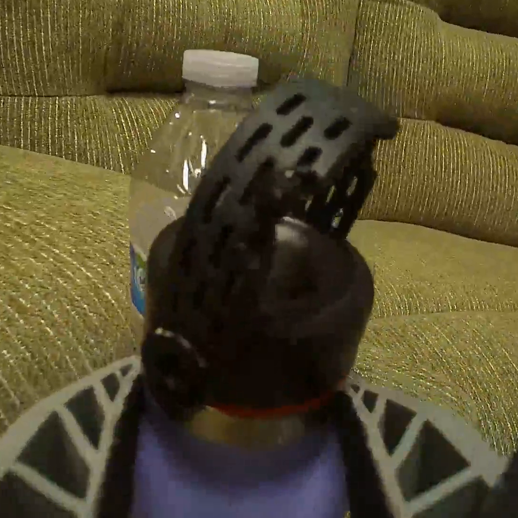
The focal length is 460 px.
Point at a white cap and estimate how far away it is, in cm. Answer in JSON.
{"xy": [219, 69], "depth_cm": 15.8}
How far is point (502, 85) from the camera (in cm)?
82.6
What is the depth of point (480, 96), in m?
0.832
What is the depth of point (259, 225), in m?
0.085
